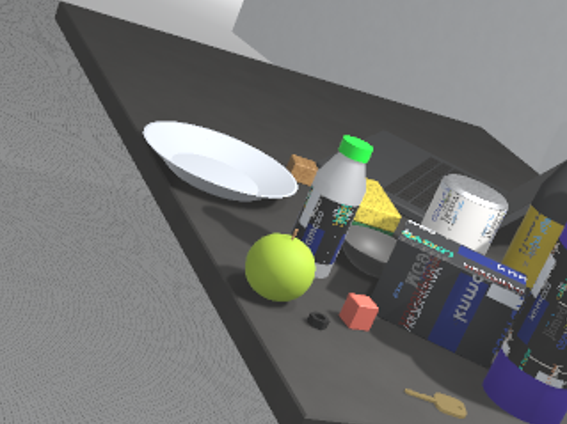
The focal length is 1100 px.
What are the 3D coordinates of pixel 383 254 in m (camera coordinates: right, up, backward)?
(0.104, -0.045, -1.151)

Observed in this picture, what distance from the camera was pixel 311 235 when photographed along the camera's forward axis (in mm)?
1030

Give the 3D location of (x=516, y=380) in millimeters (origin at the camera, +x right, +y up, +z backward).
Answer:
(198, -144, -929)

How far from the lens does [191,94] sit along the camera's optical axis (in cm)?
145.6

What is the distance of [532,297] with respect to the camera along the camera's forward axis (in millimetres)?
930

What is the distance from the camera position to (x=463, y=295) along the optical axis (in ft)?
3.255

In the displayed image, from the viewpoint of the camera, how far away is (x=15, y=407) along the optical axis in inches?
88.14

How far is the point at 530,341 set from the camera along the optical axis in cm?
92.0

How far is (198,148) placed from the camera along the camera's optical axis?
1238mm

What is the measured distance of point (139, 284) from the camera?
116.53 inches

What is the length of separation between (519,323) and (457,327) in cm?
7.9

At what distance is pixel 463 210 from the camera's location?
1104 mm

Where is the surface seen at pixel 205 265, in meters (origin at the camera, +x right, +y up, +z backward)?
(-0.071, -0.049, -1.005)
